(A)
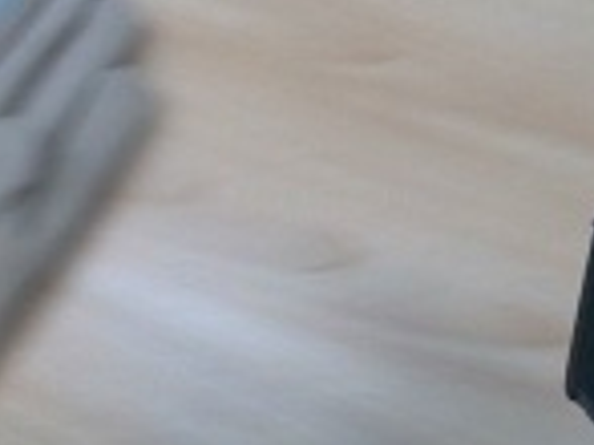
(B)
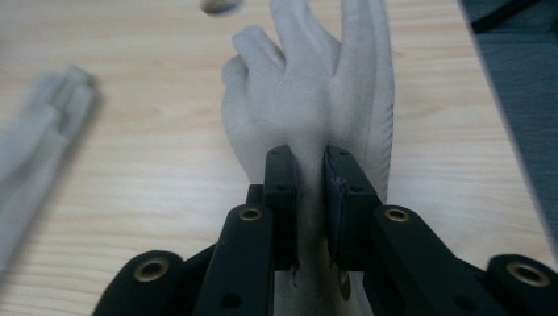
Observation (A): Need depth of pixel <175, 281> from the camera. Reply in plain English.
21.0 cm from the camera.

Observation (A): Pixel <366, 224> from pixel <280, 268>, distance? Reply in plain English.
Approximately 2.4 cm.

